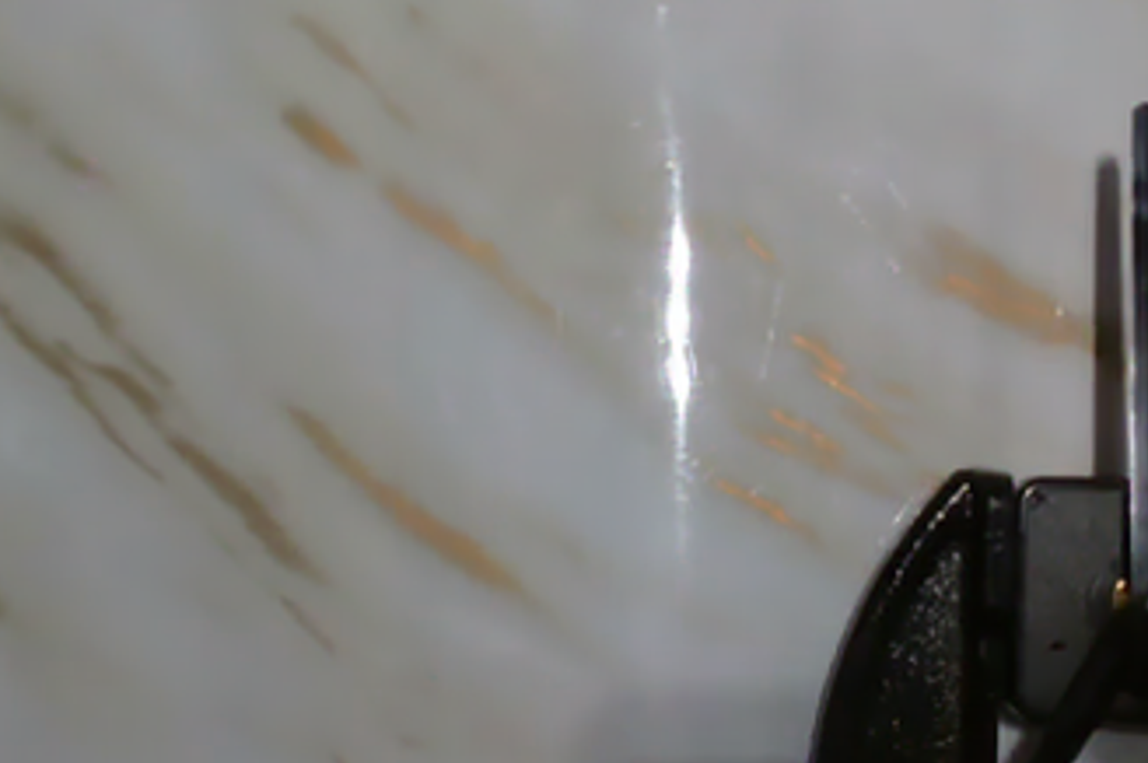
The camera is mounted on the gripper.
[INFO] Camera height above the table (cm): 38.0
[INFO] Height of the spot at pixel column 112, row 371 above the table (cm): 0.0
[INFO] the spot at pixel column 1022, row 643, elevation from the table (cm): 2.7
